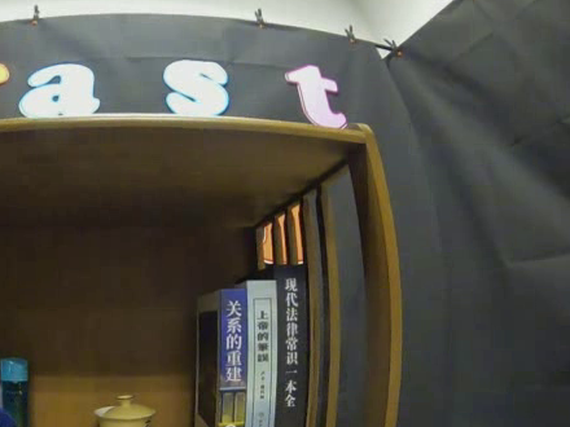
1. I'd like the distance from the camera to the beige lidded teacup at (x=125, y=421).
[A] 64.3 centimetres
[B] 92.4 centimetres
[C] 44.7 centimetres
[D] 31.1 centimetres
[C]
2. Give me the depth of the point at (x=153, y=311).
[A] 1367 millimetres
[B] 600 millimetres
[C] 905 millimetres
[B]
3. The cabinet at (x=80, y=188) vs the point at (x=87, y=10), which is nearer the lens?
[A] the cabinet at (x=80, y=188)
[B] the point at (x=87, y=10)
[A]
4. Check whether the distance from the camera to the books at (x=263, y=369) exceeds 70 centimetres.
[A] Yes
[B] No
[B]
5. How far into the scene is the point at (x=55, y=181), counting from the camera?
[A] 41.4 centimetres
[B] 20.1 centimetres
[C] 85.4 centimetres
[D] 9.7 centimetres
[A]
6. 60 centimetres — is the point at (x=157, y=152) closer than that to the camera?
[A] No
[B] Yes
[B]
